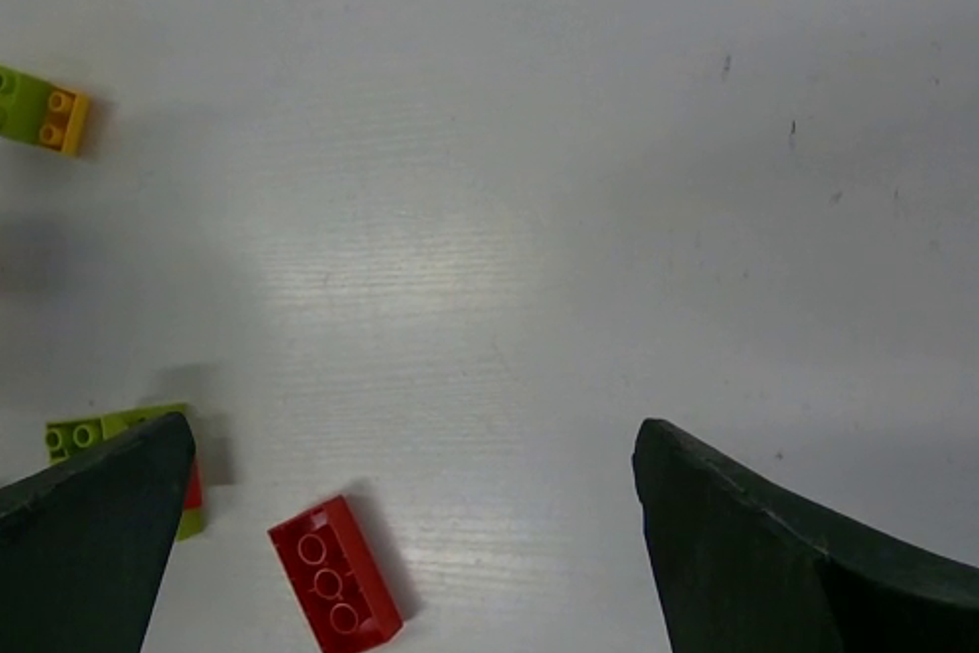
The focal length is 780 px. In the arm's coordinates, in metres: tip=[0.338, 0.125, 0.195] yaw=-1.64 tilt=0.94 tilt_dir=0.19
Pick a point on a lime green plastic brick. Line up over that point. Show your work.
Lime green plastic brick: at (6, 99)
Going straight down, the gripper lands at: (572, 393)
Gap right in the image ~ -0.254 m
Gap up in the image ~ 0.135 m
Image right, in the arm's axes = (cos(yaw), sin(yaw)) = (cos(-1.64), sin(-1.64)) = (-0.069, -0.998)
Image up, in the arm's axes = (-sin(yaw), cos(yaw)) = (0.998, -0.069)
Move = gap right * image right + gap up * image up = -0.254 * (-0.069, -0.998) + 0.135 * (0.998, -0.069) = (0.152, 0.244) m
Goal = tip + move = (0.338, 0.125) + (0.152, 0.244) = (0.490, 0.369) m
Length of the move = sqrt(0.152**2 + 0.244**2) = 0.287 m
Lined up to begin with (within 0.02 m)? 0.287 >= 0.02, so no
